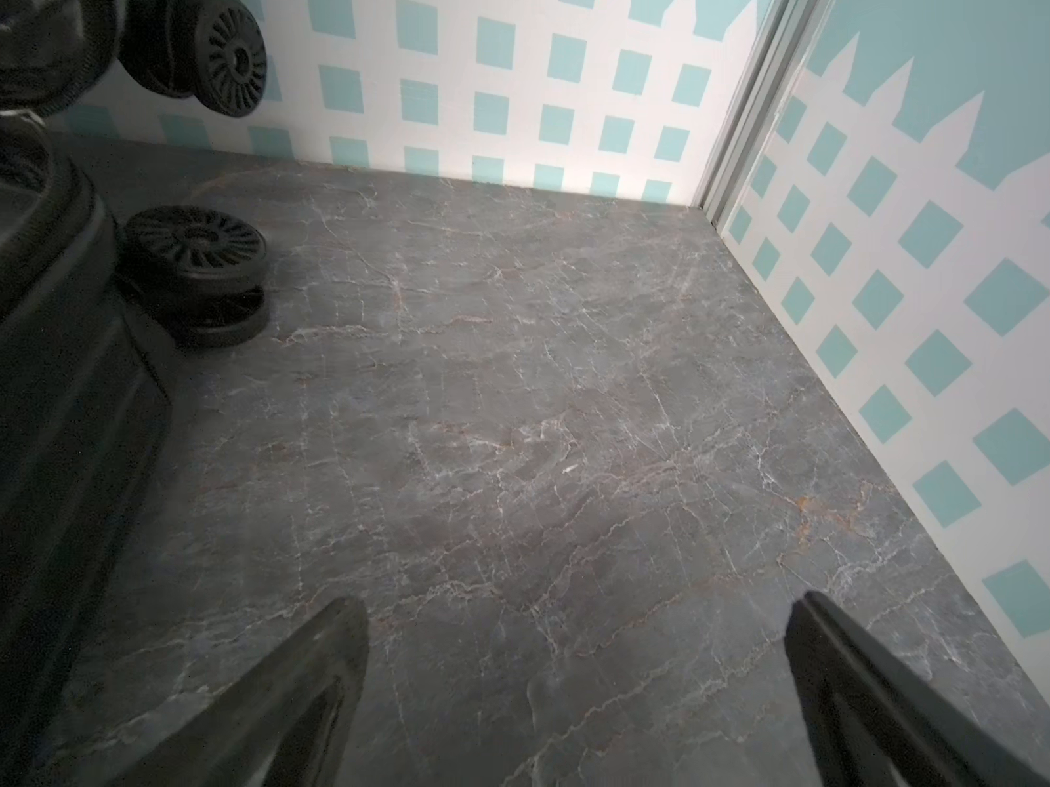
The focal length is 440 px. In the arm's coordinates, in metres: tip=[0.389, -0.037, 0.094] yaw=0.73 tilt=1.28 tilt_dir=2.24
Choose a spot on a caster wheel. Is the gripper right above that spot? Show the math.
Caster wheel: at (195, 252)
Spot straight below the gripper: (530, 728)
Gap right in the picture ≈ -0.175 m
Gap up in the picture ≈ 0.149 m
Picture right, in the arm's axes = (cos(yaw), sin(yaw)) = (cos(0.73), sin(0.73)) = (0.745, 0.667)
Picture up, in the arm's axes = (-sin(yaw), cos(yaw)) = (-0.667, 0.745)
Move = gap right × picture right + gap up × picture up = -0.175 × (0.745, 0.667) + 0.149 × (-0.667, 0.745) = (-0.230, -0.006) m
Goal = tip + move = (0.389, -0.037) + (-0.230, -0.006) = (0.159, -0.043) m
Length of the move = √((-0.230)² + (-0.006)²) = 0.230 m
Lined up (within 0.02 m)? 0.230 ≥ 0.02, so no
